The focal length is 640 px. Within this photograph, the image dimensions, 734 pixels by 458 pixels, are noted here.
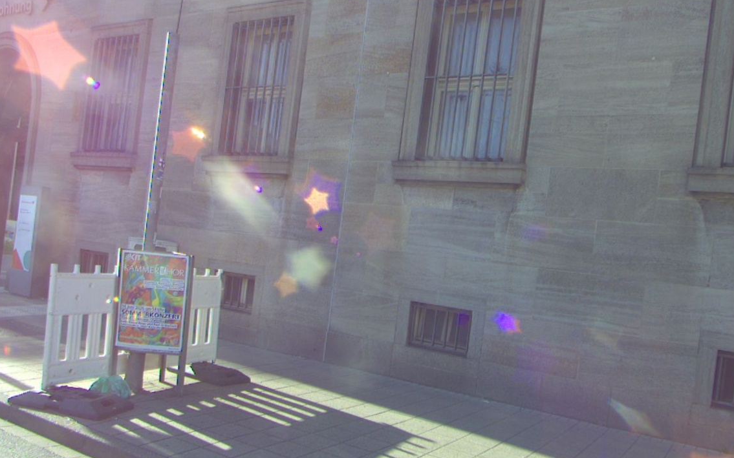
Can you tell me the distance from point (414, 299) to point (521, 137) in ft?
7.23

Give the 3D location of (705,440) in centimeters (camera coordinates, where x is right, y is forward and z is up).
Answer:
(320, 583, -192)

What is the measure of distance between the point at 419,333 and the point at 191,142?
478 cm

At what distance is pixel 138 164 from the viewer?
35.3 ft

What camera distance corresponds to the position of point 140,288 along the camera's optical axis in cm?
580

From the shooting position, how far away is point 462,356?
7352 millimetres

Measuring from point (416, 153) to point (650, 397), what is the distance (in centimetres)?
371

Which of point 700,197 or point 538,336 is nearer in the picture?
point 700,197

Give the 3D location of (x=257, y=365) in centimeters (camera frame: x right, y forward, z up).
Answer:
(-133, 767, -160)

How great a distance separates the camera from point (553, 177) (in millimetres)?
6976

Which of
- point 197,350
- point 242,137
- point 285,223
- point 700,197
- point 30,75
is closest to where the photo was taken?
point 700,197

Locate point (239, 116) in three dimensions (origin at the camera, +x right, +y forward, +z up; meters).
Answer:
(-1.89, 9.66, 1.60)

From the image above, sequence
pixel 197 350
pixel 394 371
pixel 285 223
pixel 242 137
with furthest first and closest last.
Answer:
pixel 242 137 → pixel 285 223 → pixel 394 371 → pixel 197 350

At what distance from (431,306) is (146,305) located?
3511 millimetres

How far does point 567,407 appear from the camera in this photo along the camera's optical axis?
21.5 feet

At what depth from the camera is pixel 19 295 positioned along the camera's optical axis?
11590 millimetres

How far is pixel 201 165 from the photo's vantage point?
993cm

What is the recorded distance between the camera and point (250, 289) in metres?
9.27

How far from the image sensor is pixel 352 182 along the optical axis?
8375mm

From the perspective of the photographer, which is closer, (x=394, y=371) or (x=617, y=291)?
(x=617, y=291)

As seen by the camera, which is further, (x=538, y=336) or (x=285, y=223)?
(x=285, y=223)

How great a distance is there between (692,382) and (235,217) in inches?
249

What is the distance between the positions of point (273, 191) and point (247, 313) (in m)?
1.78
